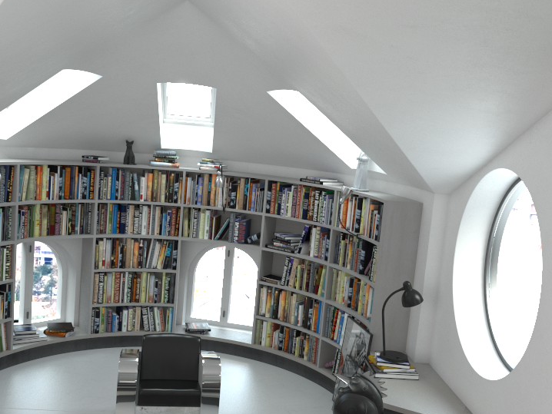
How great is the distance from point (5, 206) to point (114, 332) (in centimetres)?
192

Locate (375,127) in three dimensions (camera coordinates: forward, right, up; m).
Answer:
(4.69, 0.68, 0.55)

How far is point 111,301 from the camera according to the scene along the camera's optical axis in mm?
7540

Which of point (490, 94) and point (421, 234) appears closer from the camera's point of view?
point (490, 94)

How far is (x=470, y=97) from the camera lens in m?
3.99

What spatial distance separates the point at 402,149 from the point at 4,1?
108 inches

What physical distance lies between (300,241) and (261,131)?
1230mm

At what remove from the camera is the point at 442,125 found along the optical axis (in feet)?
14.4

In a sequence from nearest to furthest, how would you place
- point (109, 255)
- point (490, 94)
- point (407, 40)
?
point (407, 40) → point (490, 94) → point (109, 255)

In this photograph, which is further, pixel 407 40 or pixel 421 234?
pixel 421 234

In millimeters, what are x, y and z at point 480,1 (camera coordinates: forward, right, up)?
(3072, 916, 921)

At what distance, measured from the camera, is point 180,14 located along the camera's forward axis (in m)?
5.70

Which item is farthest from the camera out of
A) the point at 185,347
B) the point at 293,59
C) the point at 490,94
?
the point at 185,347

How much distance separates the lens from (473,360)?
16.6 feet

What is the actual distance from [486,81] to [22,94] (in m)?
3.87

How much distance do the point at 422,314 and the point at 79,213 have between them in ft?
12.2

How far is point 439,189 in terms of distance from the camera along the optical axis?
220 inches

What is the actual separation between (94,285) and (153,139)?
1.72 metres

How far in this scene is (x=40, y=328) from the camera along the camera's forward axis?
7.49m

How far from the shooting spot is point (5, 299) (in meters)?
6.62

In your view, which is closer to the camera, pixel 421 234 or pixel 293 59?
pixel 293 59

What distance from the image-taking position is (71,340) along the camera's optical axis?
7.30 metres

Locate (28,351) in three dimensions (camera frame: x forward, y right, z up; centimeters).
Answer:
(694, -253, -148)
